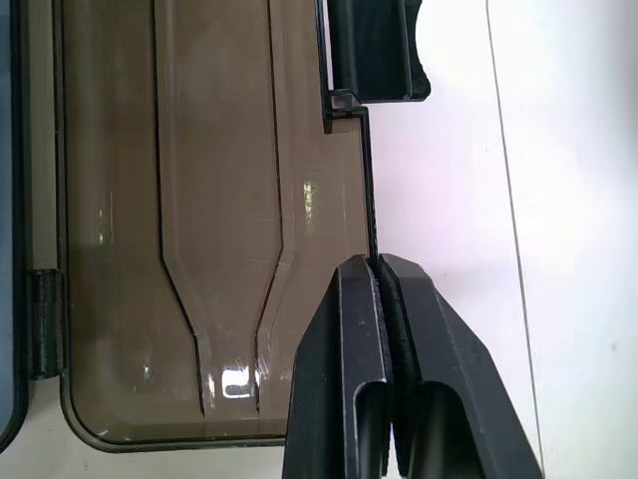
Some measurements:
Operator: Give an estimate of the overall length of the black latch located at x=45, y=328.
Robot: 3.4 cm
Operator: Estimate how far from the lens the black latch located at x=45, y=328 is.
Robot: 12.2 cm
